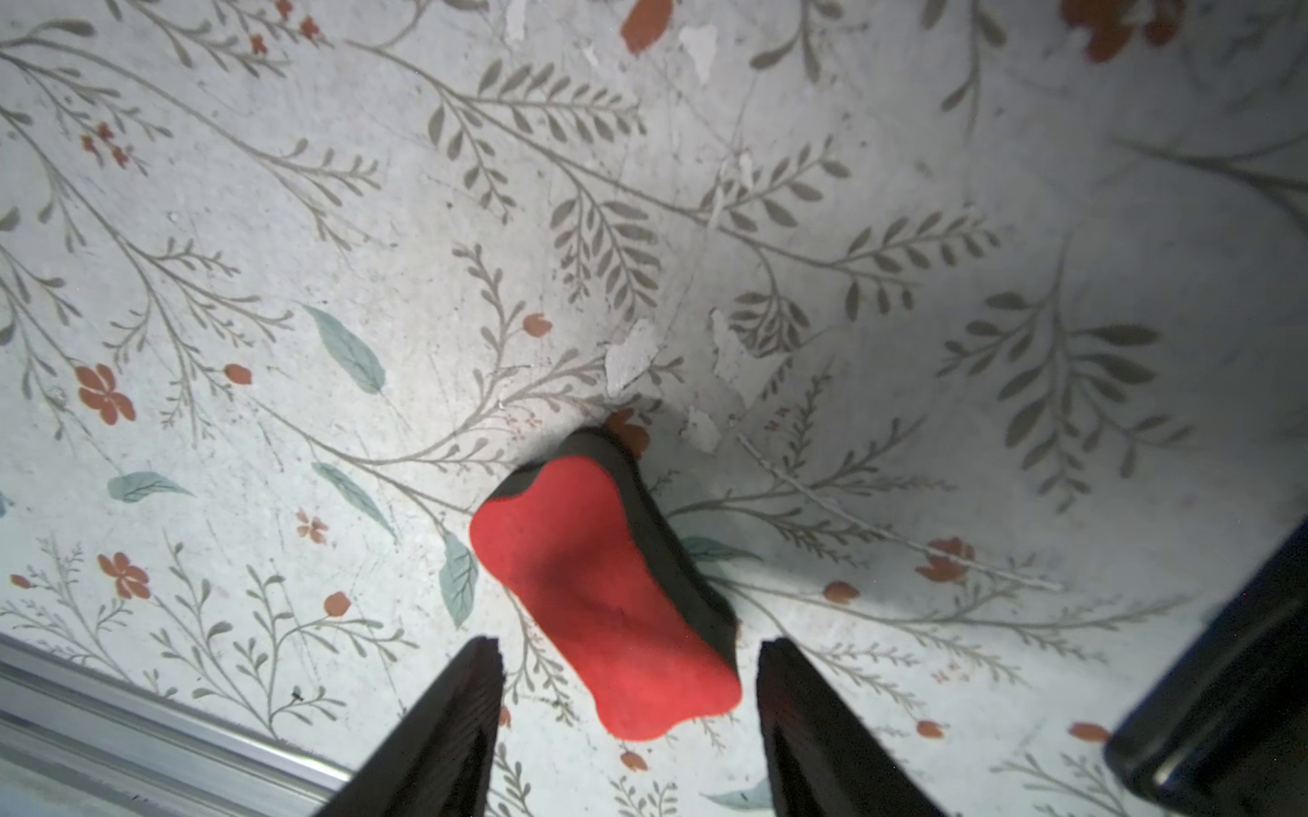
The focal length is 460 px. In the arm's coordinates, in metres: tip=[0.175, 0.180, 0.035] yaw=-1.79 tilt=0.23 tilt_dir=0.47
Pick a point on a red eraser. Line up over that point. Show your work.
Red eraser: pixel (601, 594)
Spot straight below the gripper: (641, 630)
Gap right in the image ≈ -0.009 m
Gap up in the image ≈ 0.008 m
Image right, in the arm's axes = (cos(yaw), sin(yaw)) = (cos(-1.79), sin(-1.79)) = (-0.217, -0.976)
Image up, in the arm's axes = (-sin(yaw), cos(yaw)) = (0.976, -0.217)
Move = gap right × image right + gap up × image up = -0.009 × (-0.217, -0.976) + 0.008 × (0.976, -0.217) = (0.010, 0.007) m
Goal = tip + move = (0.175, 0.180) + (0.010, 0.007) = (0.185, 0.187) m
Length of the move = √(0.010² + 0.007²) = 0.012 m
Lined up before the move (within 0.02 m)? 0.012 < 0.02, so yes
